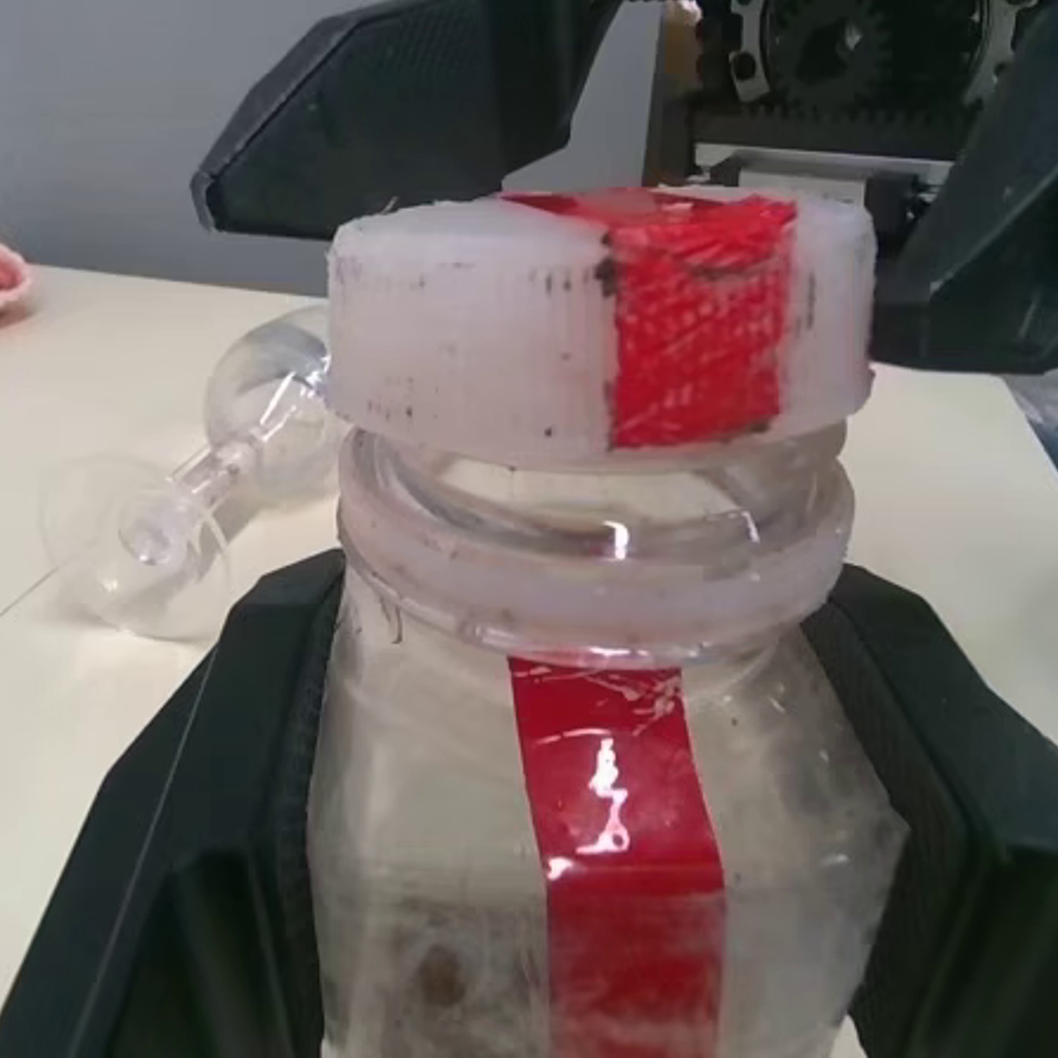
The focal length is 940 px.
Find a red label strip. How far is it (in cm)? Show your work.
Position in the image: (635, 898)
Edge pixels: (544, 865), (716, 846)
Apparent span = sqrt((716 - 544)**2 + (865 - 846)**2) = 173 px
True span ~ 1.1 cm
Distance from the camera = focal length * true span / apparent span = 940 * 1.1 / 173 = 6.0 cm
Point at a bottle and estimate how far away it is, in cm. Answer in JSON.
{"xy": [604, 831], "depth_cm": 6.0}
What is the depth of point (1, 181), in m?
0.78
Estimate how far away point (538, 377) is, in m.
0.06
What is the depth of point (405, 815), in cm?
6.2
